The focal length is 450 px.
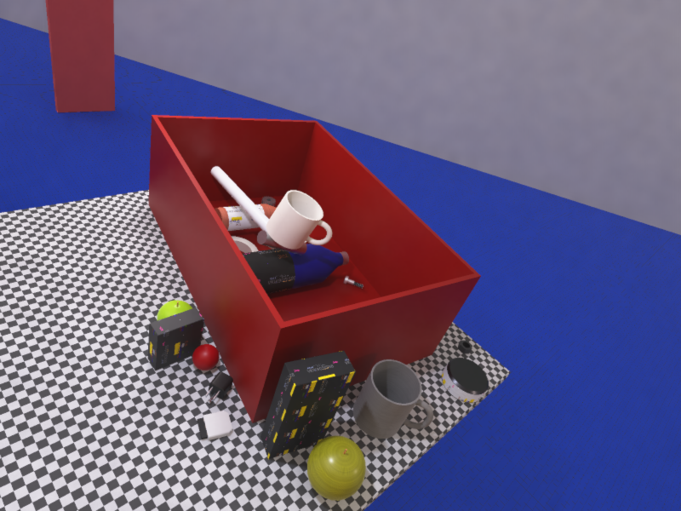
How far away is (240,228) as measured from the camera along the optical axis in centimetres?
100.8

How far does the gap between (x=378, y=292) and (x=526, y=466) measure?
1159 mm

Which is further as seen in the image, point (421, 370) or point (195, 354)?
point (421, 370)

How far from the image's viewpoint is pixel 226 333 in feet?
2.431

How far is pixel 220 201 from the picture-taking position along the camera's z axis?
113.4cm

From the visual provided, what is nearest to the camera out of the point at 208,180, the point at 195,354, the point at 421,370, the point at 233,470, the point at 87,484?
the point at 87,484

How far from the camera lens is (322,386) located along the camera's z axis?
0.588 m

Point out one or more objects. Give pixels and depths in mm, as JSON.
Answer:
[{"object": "ball", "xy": [205, 357], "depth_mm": 724}, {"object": "box", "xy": [306, 402], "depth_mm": 598}, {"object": "can", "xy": [465, 380], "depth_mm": 850}, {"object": "hammer", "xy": [252, 211], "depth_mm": 920}]

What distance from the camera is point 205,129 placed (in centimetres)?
99.4

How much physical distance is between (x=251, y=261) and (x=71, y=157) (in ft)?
6.806

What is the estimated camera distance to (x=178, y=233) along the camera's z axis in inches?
34.80

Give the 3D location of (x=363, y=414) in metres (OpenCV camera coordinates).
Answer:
(0.037, 0.258, 0.734)

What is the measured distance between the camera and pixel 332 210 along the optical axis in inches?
44.53

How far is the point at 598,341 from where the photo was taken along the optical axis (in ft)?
8.104

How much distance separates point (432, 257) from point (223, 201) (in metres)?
0.560

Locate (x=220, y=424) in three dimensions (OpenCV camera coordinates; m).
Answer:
(-0.178, 0.252, 0.674)

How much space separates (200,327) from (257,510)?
0.282 meters
